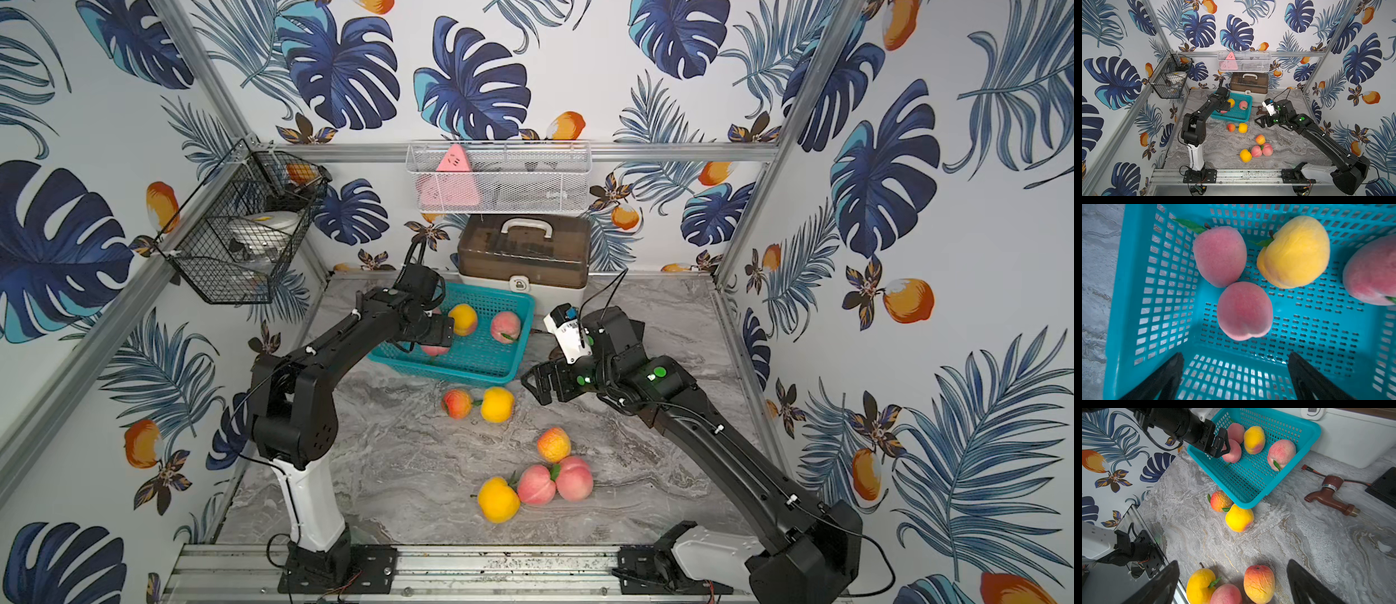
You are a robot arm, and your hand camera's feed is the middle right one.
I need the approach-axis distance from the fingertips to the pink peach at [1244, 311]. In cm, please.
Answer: about 3.5 centimeters
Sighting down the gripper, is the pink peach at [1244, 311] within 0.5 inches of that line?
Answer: nope
